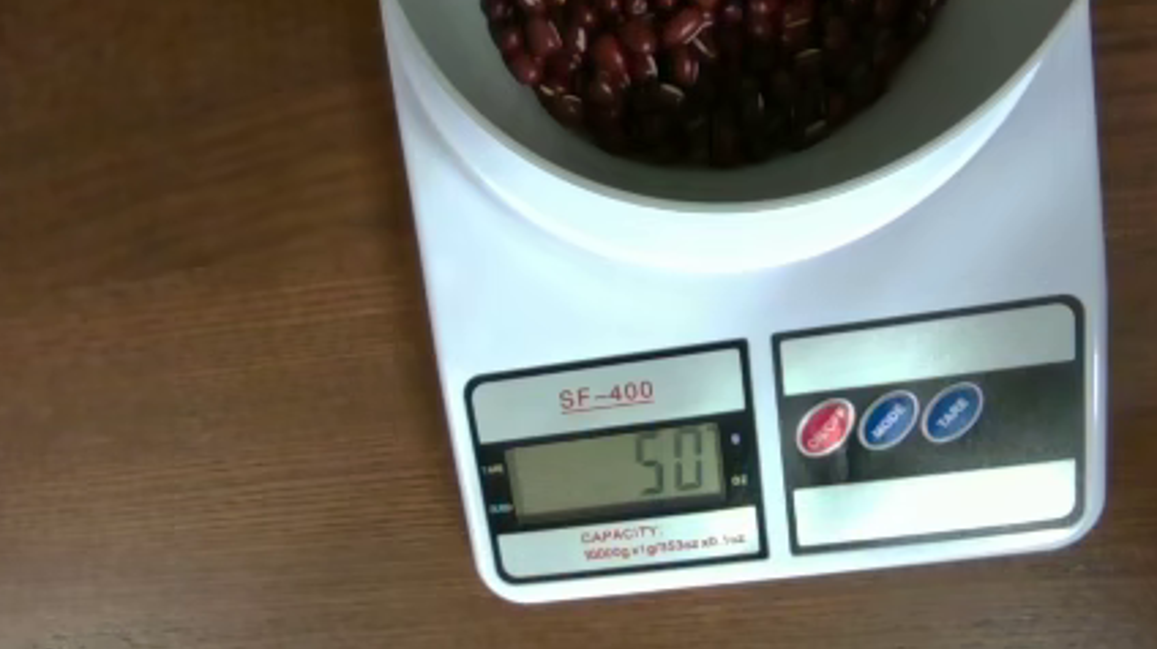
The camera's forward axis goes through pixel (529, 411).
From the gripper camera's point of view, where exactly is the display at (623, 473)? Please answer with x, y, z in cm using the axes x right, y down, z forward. (2.4, 1.5, 21.9)
